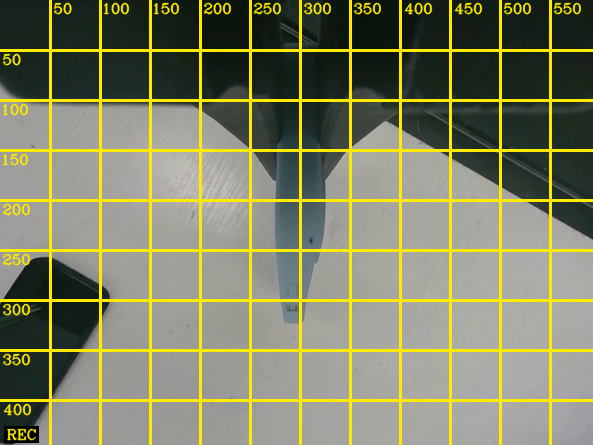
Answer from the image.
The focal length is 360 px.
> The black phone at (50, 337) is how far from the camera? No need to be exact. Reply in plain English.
In this image, the depth of the black phone at (50, 337) is roughly 310 millimeters.
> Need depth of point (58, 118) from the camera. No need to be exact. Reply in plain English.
Measured from the camera, point (58, 118) is 324 millimeters away.
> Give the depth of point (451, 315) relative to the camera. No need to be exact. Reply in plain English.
The picture puts point (451, 315) at a depth of 352 millimeters.
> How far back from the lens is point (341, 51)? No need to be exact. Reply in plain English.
Measured from the camera, point (341, 51) is 59 millimeters away.
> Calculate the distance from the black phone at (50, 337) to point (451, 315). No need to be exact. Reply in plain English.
Taking depth into account, the black phone at (50, 337) and point (451, 315) are 368 millimeters apart.
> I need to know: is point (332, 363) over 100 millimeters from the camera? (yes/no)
yes
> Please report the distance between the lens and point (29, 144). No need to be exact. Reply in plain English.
The estimated depth of point (29, 144) from the camera is 321 millimeters.
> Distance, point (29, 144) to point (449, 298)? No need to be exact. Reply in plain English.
Straight-line distance, point (29, 144) to point (449, 298): 417 millimeters.
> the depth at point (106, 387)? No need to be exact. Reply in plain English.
From the viewpoint of this photo, point (106, 387) is 321 millimeters away.
